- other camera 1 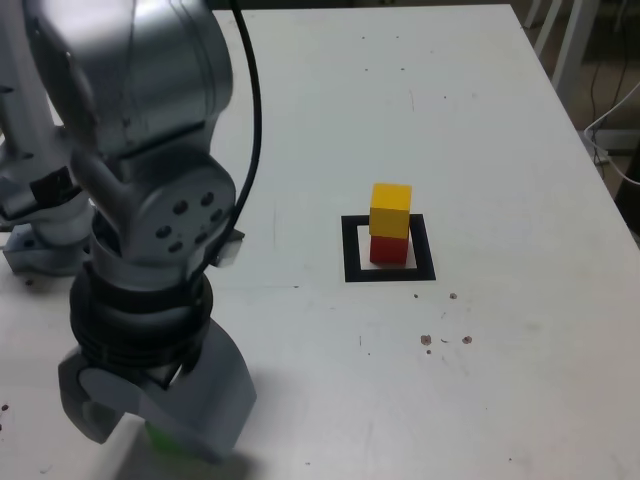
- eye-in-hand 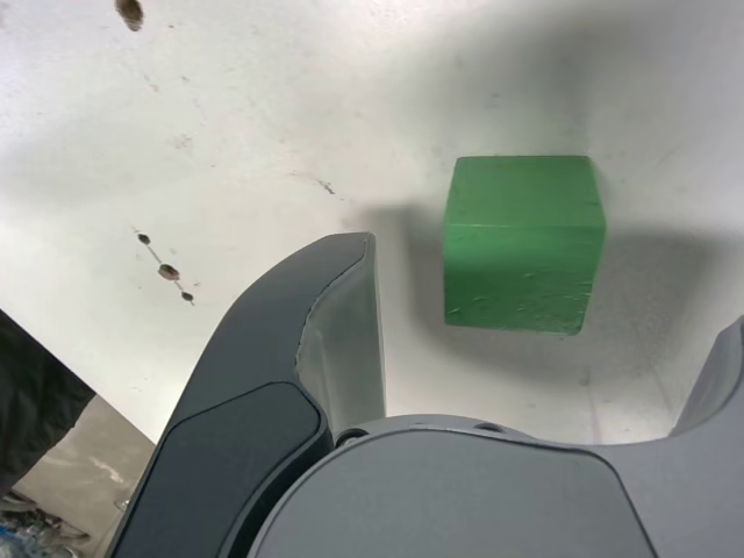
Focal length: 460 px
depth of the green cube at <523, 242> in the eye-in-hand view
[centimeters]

12

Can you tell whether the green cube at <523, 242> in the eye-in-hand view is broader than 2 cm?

yes

